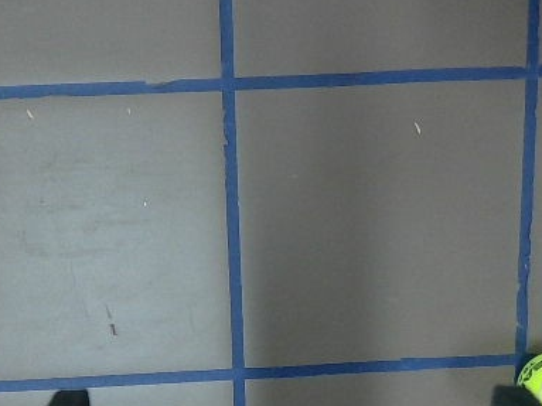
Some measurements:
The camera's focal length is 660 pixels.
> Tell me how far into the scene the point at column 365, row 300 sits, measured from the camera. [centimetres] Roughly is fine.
About 55 cm.
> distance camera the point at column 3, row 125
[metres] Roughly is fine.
About 0.51 m.
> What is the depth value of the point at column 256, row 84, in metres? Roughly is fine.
About 0.52 m.
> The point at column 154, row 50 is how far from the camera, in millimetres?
About 512 mm.
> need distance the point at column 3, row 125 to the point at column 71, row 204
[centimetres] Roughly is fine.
About 8 cm.
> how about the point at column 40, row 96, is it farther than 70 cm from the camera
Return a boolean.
False
